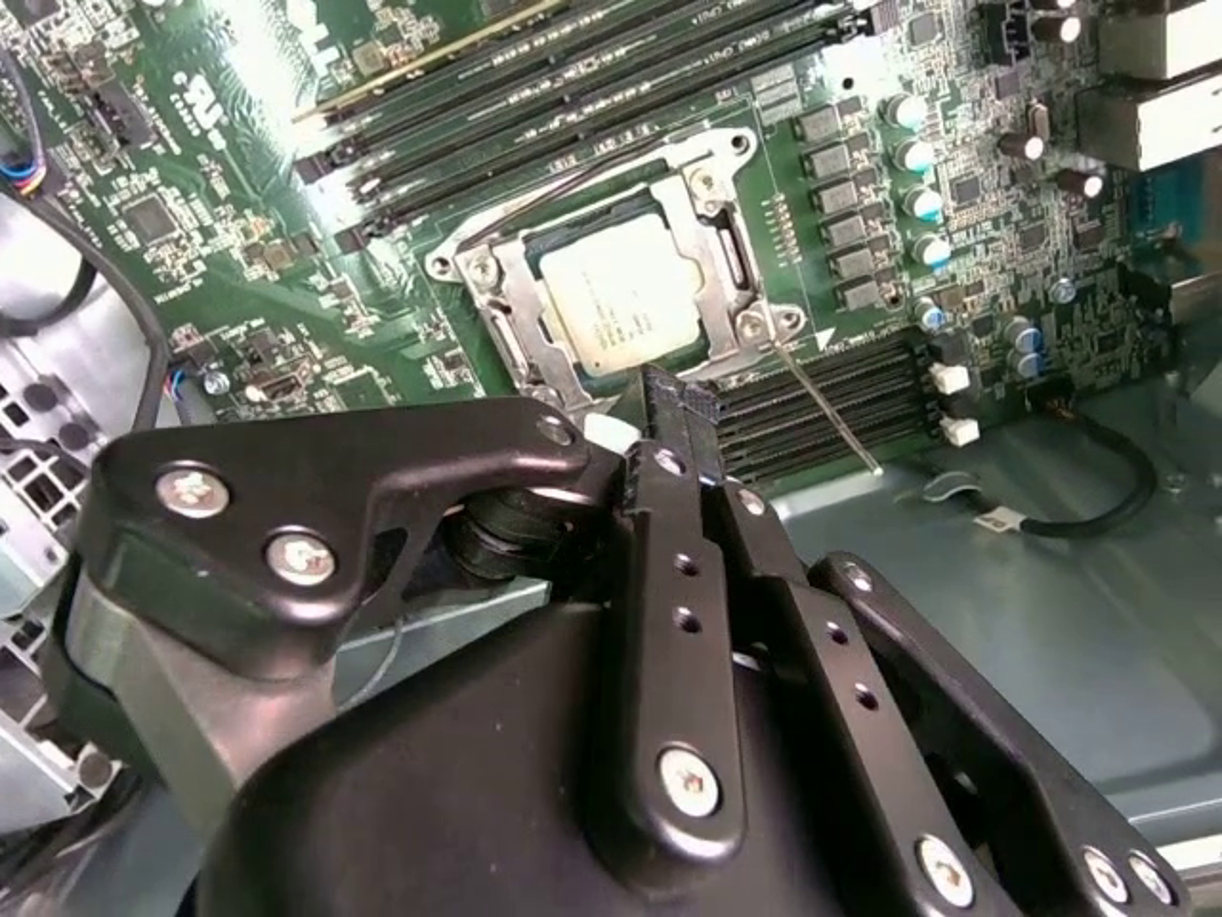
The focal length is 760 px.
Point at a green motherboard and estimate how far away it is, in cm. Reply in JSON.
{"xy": [367, 201], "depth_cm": 21.6}
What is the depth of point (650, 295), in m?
0.226
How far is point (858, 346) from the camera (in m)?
0.242
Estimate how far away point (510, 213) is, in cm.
21.9
